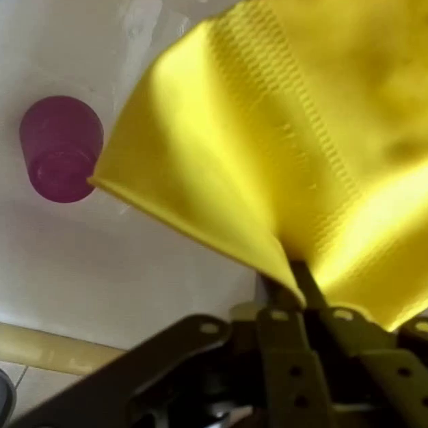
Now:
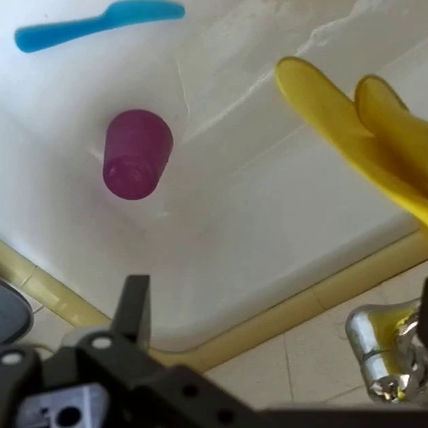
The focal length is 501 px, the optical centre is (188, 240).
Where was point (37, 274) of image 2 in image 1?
[3, 331]
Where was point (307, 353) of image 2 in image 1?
hidden
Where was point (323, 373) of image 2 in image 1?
hidden
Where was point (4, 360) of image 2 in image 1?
on the gripper
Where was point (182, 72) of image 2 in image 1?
[74, 31]
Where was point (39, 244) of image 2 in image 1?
out of view
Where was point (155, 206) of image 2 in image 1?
[113, 204]
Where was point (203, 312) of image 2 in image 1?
[217, 294]
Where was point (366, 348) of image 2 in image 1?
out of view
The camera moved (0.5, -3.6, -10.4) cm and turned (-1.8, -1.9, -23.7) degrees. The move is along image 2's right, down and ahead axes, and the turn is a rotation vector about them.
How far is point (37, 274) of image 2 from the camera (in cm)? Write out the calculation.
In image 1: (3, 331)
Lens distortion: small
Without the rotation = (3, 331) rotated by (1.8, 1.9, 23.7) degrees = (4, 237)
Parallax in y = 237 - 274 = -37 px
Pixels from centre = 237 - 240 = -3 px
Depth = (focal length · move down - pixels from centre · move ahead) / parallax = (501 · (-3.6) - (-3) · (-10.4)) / (-37) = (-1803.6 - 31.2) / (-37) = -1834.8 / (-37) = 49.6 cm
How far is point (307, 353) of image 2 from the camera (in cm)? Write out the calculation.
In image 1: hidden, so can't triangulate
Depth by eye ≈ 47.6 cm
